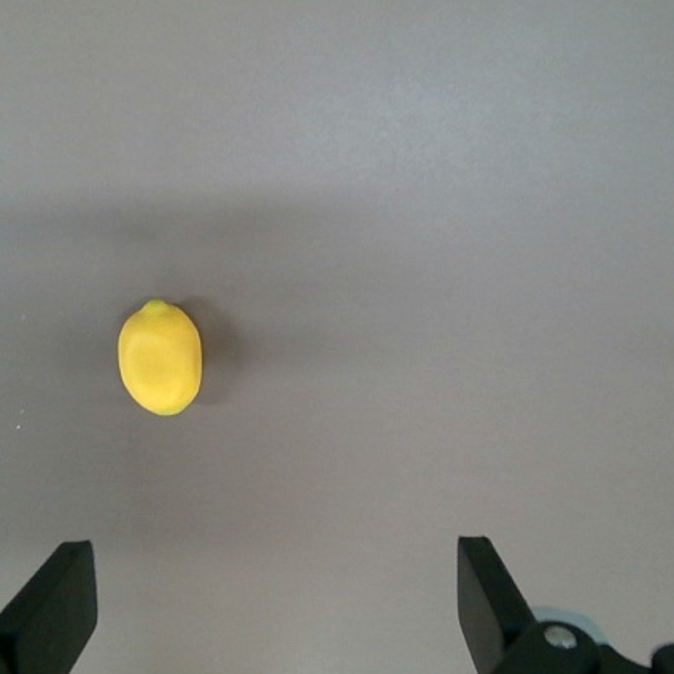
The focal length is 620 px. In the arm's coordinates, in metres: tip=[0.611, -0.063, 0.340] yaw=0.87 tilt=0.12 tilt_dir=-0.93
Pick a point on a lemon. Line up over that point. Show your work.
Lemon: at (159, 339)
Going straight down, the gripper lands at: (310, 302)
Gap right in the image ≈ -0.109 m
Gap up in the image ≈ -0.015 m
Image right, in the arm's axes = (cos(yaw), sin(yaw)) = (cos(0.87), sin(0.87)) = (0.645, 0.764)
Image up, in the arm's axes = (-sin(yaw), cos(yaw)) = (-0.764, 0.645)
Move = gap right × image right + gap up × image up = -0.109 × (0.645, 0.764) + (-0.015) × (-0.764, 0.645) = (-0.059, -0.093) m
Goal = tip + move = (0.611, -0.063) + (-0.059, -0.093) = (0.552, -0.156) m
Length of the move = √((-0.059)² + (-0.093)²) = 0.110 m
Lined up already (within 0.02 m)? 0.110 ≥ 0.02, so no
